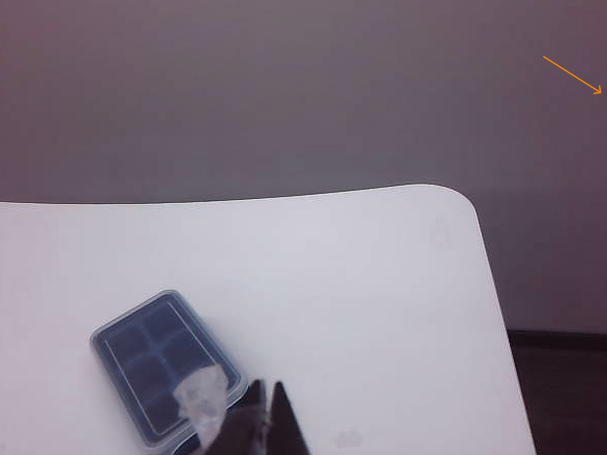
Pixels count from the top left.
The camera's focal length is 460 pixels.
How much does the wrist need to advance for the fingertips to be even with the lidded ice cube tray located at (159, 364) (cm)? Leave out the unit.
13.9
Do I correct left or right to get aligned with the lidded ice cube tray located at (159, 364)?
left
